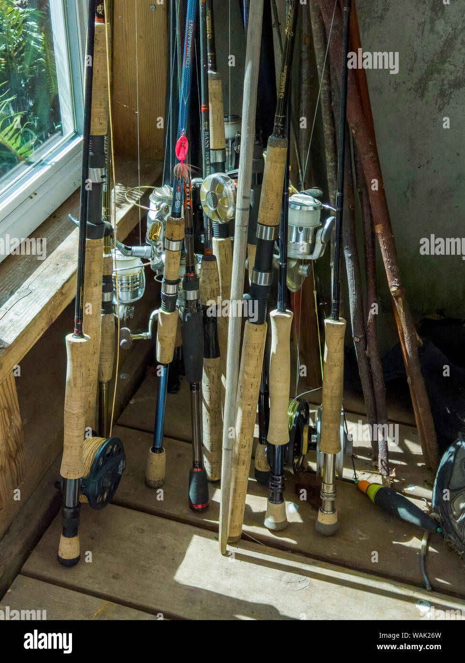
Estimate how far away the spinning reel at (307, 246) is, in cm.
202.7
